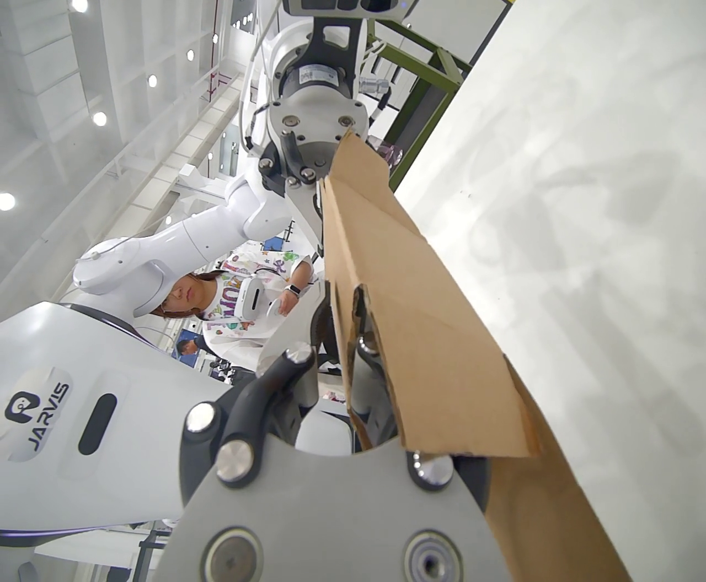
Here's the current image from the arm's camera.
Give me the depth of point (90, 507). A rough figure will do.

Roughly 26 centimetres.

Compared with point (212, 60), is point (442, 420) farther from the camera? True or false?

False.

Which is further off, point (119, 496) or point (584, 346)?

Point (119, 496).

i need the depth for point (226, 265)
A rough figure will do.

Roughly 96 centimetres.

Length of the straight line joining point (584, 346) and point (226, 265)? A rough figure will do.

Roughly 99 centimetres.

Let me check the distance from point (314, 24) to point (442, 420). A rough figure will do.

Roughly 23 centimetres.

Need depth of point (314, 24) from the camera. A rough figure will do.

Roughly 17 centimetres.

